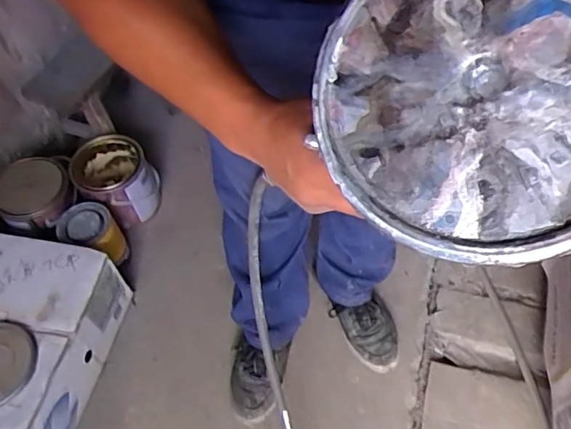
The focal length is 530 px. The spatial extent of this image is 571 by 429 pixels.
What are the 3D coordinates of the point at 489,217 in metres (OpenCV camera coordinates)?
(0.055, 0.001, 0.140)

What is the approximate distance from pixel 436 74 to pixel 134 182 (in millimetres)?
1082

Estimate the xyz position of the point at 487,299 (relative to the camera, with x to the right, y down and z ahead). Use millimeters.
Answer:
(421, 176, 1094)

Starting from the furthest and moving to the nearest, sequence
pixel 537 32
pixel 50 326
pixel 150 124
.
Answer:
pixel 150 124
pixel 50 326
pixel 537 32

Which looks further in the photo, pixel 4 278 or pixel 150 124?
pixel 150 124

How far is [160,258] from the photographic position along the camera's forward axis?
3.816 feet

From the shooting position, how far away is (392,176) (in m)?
0.150

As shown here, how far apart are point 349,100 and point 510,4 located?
50 millimetres

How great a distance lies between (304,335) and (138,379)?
0.326 m

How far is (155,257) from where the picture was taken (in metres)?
1.172

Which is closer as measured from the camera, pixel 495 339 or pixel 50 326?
pixel 50 326

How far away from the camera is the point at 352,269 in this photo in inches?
38.47

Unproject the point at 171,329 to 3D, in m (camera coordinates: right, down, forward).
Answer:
(-0.232, 0.233, 1.072)

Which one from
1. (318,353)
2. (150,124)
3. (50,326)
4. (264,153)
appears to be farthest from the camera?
(150,124)

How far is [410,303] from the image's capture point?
1083 millimetres

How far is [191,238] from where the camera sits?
120.2 cm

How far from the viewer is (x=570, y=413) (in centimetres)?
81.5

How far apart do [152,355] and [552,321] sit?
74.9cm

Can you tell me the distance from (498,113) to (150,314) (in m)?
1.033

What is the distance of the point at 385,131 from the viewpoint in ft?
0.495

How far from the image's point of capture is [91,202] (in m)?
1.117

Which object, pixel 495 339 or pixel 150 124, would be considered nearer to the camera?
pixel 495 339

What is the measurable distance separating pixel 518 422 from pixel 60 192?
1.039 meters
